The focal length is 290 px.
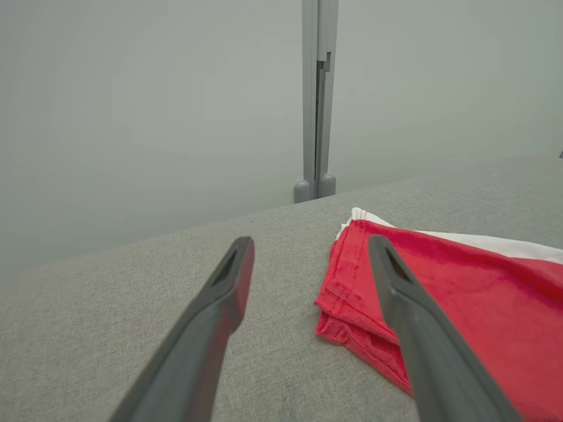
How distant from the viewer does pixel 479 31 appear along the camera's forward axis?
607 millimetres

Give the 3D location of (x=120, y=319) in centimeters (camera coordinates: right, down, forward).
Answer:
(-13.0, 8.8, 24.4)

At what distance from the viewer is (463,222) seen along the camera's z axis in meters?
0.316

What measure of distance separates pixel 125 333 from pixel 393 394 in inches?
7.94

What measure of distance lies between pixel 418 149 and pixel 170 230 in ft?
2.116

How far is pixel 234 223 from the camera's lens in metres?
0.364

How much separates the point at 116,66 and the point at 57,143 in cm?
15.5

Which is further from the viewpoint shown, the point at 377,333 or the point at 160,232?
the point at 160,232

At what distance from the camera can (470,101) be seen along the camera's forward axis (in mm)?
703

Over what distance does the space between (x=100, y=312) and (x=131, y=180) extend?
0.355 meters

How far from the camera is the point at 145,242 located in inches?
13.21

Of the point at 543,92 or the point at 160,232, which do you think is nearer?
the point at 160,232

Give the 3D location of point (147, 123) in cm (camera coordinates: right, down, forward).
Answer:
(-22.3, -14.6, 51.6)

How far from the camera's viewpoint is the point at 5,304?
0.895 ft

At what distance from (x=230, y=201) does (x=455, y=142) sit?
63.7 cm

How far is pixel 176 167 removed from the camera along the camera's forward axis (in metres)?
0.570

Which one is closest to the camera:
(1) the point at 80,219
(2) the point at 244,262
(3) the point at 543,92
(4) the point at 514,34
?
(2) the point at 244,262

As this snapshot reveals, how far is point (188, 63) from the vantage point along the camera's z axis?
48.8 centimetres

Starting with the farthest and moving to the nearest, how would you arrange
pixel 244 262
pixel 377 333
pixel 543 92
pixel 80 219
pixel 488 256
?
pixel 543 92
pixel 80 219
pixel 488 256
pixel 377 333
pixel 244 262

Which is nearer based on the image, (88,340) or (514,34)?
(88,340)

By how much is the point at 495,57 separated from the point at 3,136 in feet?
3.254

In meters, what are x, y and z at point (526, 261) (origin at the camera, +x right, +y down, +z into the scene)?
(0.203, 0.042, 0.210)

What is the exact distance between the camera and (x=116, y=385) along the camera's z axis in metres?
0.196
